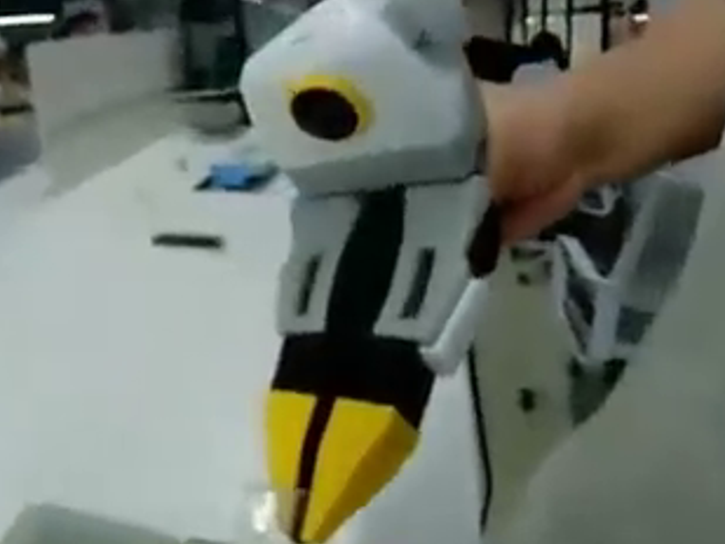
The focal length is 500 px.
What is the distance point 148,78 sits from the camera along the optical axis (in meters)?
1.41

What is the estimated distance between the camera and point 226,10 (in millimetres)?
1948

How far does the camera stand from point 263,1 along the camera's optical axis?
15.178ft

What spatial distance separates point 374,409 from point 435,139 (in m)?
0.09

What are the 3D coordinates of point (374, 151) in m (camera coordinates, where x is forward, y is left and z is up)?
(0.165, -0.005, 0.040)

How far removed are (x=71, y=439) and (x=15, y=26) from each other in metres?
4.68

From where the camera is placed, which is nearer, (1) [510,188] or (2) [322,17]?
(2) [322,17]

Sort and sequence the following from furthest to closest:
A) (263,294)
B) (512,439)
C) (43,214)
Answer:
(512,439) → (43,214) → (263,294)

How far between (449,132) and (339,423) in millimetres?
98

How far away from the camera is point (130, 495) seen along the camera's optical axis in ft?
1.03

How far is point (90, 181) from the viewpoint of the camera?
3.581 feet

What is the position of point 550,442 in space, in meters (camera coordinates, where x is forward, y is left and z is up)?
(1.525, -0.655, -0.533)

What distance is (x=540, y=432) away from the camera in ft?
5.12

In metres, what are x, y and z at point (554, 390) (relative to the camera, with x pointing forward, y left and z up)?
(1.785, -0.759, -0.420)

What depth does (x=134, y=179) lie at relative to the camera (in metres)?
1.10

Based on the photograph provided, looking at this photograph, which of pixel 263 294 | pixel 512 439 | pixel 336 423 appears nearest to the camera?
pixel 336 423

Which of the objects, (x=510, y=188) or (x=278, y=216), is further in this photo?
(x=278, y=216)

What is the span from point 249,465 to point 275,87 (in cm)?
30.4

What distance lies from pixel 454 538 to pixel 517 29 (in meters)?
6.23

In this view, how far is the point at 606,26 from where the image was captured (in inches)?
156.75

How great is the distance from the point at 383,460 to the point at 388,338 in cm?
3.8

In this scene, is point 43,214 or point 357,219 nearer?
point 357,219

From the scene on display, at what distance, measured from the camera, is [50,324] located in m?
0.51
